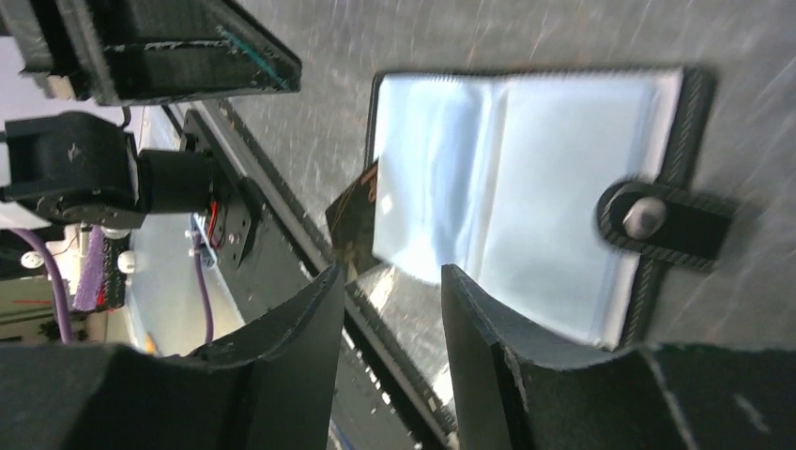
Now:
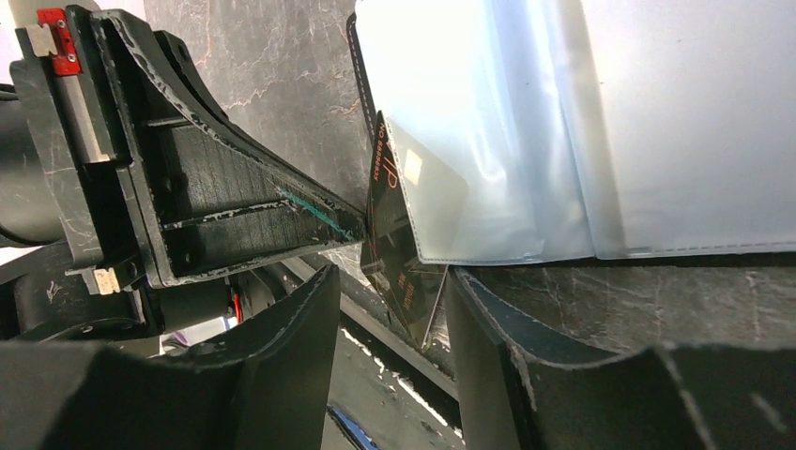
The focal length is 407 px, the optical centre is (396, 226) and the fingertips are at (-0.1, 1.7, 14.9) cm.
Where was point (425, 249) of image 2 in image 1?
[376, 245]
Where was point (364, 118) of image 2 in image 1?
[365, 141]
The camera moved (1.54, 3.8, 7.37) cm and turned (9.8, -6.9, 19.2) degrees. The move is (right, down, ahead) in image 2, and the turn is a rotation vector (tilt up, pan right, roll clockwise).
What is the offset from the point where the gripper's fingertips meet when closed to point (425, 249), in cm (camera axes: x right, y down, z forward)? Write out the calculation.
Match in image 1: (376, 245)
Lens distortion: small
Without the rotation = (376, 245) rotated by (-9.8, 6.9, -19.2) degrees = (444, 312)
Disparity in y = 312 - 249 = 63 px
Pixels from centre = 312 - 226 = 86 px
Depth = (focal length * move down - pixels from centre * move ahead) / disparity = (407 * 3.8 - 86 * 7.37) / 63 = (1546.6 - 633.82) / 63 = 912.78 / 63 = 14.5 cm
Right of the camera = (x - centre x) * depth / focal length = (425 - 396) * 14.5 / 407 = 1.0 cm
Down from the camera = (y - centre y) * depth / focal length = (249 - 226) * 14.5 / 407 = 0.8 cm
From the fingertips = (right, down, depth) - fingertips = (1.0, 0.8, 14.5) - (-0.1, 1.7, 14.9) = (1.1, -0.9, -0.4) cm
Would the fingertips close on that exact spot? yes
